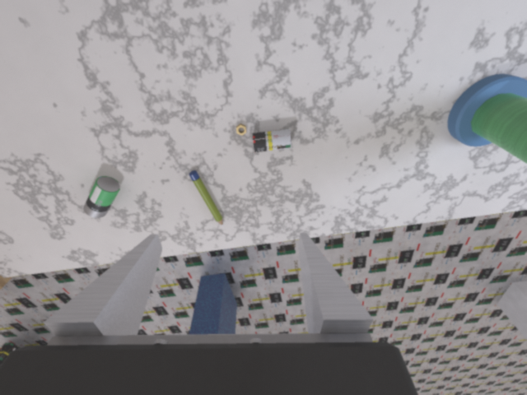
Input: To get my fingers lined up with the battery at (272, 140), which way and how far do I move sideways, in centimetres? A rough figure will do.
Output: 3cm right, roughly.
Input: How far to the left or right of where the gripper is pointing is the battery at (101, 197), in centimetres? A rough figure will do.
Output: 21cm left or so.
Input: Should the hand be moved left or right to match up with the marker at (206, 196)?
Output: Left, that's it.
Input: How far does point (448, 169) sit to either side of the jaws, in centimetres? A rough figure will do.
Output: Something like 31cm right.
